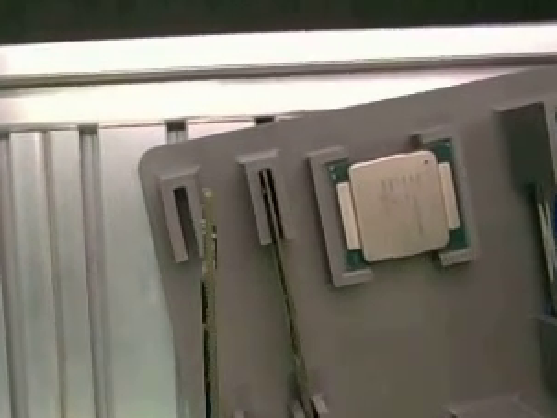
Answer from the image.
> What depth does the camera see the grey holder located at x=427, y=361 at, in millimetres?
Roughly 332 mm from the viewpoint.
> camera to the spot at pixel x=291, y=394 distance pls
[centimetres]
Somewhere near 32.3 cm.
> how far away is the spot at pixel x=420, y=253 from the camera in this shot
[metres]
Close to 0.330 m.
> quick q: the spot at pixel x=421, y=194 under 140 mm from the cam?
Nope
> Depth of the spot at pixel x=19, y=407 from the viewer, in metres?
Close to 0.320 m.
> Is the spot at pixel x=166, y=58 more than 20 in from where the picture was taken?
Nope
